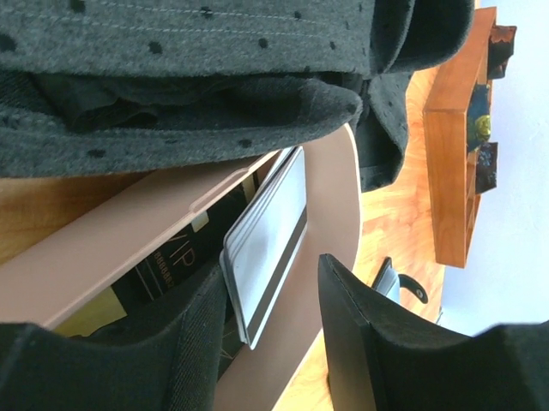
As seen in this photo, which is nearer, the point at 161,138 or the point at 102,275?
the point at 102,275

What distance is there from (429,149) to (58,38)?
18.87 inches

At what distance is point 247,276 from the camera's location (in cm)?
14.6

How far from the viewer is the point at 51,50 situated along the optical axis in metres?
0.090

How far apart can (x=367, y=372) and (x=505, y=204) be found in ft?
2.797

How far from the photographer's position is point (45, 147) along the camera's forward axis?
8.8cm

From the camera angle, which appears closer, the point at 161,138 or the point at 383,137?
the point at 161,138

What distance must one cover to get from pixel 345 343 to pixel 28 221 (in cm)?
9.2

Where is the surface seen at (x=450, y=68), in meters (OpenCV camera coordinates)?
(0.234, -0.183, 0.489)

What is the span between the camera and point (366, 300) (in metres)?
0.093

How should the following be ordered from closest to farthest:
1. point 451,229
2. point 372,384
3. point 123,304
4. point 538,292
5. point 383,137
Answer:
point 372,384 → point 123,304 → point 383,137 → point 451,229 → point 538,292

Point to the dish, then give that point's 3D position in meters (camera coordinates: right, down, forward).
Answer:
[334, 197], at (0.032, -0.004, 0.201)

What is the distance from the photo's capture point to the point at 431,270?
0.651m

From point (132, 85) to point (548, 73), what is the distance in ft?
2.853

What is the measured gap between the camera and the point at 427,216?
56.1 cm

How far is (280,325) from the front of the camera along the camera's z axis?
182mm

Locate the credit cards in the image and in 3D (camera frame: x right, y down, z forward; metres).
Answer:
(266, 235), at (-0.004, 0.013, 0.160)

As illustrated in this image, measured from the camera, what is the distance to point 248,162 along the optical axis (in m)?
0.116

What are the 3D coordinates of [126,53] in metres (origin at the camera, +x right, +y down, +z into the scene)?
(-0.042, -0.043, 0.105)
